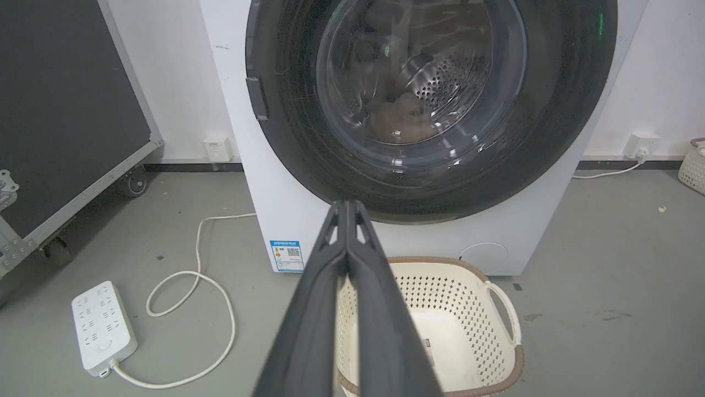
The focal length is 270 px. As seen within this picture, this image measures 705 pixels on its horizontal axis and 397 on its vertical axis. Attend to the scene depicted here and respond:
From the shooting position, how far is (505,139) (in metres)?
0.414

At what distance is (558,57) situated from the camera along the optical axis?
0.340 m

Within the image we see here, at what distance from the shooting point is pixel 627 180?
987 millimetres

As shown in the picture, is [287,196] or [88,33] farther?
[88,33]

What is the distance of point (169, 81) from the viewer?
3.232ft

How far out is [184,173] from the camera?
1.191 metres

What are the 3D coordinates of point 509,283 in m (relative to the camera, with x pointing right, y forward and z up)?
(0.397, 0.666, -0.229)

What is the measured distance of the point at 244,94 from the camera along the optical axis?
0.422 meters

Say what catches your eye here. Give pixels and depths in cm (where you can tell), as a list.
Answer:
- glass [423, 82]
- black wheeled case [66, 110]: 71.7 cm

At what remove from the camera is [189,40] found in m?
0.902

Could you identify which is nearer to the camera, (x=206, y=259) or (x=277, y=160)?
(x=277, y=160)

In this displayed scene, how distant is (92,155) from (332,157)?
2.788 feet

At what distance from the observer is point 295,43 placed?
0.371m

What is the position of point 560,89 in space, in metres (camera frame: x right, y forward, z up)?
(0.286, 0.356, 0.140)

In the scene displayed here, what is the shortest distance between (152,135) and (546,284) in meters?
1.436

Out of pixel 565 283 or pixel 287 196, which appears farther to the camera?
pixel 565 283

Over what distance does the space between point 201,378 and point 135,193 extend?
85.3 cm

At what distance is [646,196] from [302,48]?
126.4cm
